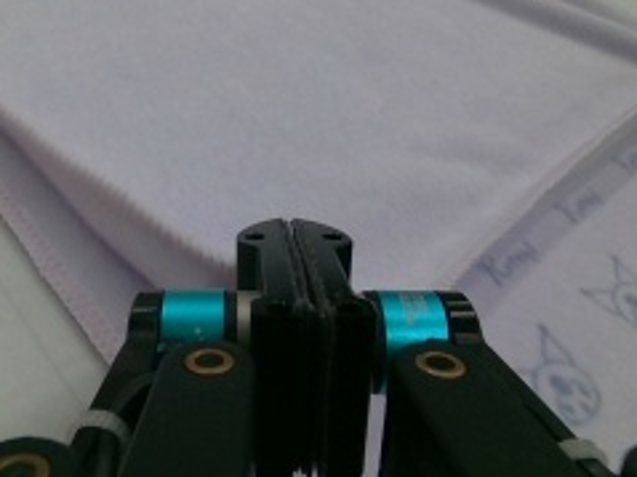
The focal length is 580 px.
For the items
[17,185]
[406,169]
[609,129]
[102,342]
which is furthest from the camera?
[609,129]

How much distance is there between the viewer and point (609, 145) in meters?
0.270

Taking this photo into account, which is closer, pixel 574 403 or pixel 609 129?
pixel 574 403

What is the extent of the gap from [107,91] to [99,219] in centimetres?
6.1

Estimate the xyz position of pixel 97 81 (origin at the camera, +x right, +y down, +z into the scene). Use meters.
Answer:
(-0.075, -0.054, 0.188)

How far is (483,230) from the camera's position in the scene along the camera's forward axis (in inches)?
7.98

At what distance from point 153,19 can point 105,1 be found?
0.021 metres

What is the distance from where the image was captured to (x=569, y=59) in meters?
0.318

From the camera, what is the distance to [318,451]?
0.085 m

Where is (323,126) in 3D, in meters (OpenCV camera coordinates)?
(0.001, -0.041, 0.214)

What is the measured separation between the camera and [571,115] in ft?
0.909

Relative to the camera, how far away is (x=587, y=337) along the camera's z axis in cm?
18.5

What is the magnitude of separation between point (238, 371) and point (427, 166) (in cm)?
16.0

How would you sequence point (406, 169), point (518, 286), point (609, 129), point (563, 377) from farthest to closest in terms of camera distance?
point (609, 129)
point (406, 169)
point (518, 286)
point (563, 377)

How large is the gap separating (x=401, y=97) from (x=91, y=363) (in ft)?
0.550

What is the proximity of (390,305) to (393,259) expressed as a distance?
9.1 centimetres

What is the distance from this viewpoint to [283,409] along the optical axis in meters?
0.084

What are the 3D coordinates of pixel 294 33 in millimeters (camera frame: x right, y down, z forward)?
(-11, -88, 250)

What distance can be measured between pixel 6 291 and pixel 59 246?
19mm

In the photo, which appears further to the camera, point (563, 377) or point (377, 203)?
point (377, 203)

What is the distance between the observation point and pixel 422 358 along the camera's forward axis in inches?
3.00

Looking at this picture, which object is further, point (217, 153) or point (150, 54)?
point (150, 54)

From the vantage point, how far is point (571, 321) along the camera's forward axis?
0.188m
